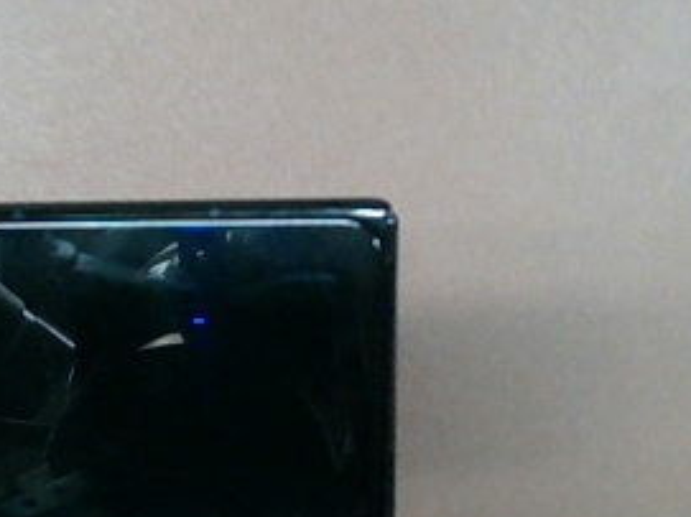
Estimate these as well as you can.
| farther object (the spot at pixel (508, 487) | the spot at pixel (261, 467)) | the spot at pixel (508, 487) |
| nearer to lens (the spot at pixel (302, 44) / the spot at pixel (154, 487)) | the spot at pixel (154, 487) |
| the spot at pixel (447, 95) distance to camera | 17 centimetres |
